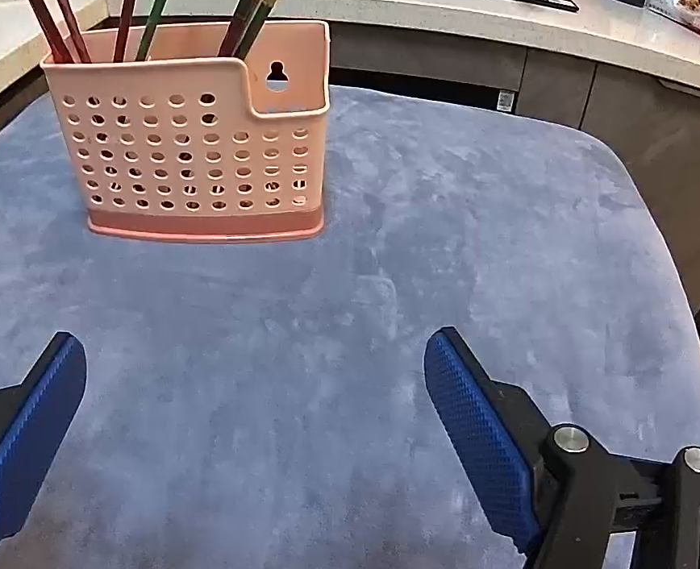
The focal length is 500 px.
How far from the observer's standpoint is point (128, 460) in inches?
9.49

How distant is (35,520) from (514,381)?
286 mm

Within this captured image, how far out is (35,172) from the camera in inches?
15.54

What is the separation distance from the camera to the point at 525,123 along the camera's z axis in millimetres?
519

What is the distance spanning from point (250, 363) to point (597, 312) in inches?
9.86

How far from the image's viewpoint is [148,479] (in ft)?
0.774

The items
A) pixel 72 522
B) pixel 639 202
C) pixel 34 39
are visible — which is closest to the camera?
pixel 72 522

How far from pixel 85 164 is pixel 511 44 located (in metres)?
0.615

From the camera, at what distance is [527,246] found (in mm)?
384

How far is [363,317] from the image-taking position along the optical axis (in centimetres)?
32.6

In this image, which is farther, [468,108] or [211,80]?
[468,108]

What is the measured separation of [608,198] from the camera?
0.435 meters

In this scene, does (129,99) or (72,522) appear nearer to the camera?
(72,522)

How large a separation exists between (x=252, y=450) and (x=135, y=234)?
0.632 ft

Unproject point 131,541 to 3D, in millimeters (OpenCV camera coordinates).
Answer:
(-102, 135, 212)

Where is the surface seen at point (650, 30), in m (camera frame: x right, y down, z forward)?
(0.562, -0.410, 0.689)

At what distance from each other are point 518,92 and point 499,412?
2.411ft

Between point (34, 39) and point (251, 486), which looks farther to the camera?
point (34, 39)

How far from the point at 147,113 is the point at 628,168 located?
0.807 meters

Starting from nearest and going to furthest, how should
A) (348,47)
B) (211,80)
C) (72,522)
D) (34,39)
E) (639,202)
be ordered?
1. (72,522)
2. (211,80)
3. (639,202)
4. (34,39)
5. (348,47)

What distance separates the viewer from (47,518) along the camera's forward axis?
0.208 metres

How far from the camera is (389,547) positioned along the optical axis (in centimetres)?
22.9

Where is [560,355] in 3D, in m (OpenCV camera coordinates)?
(0.143, 0.051, 0.316)
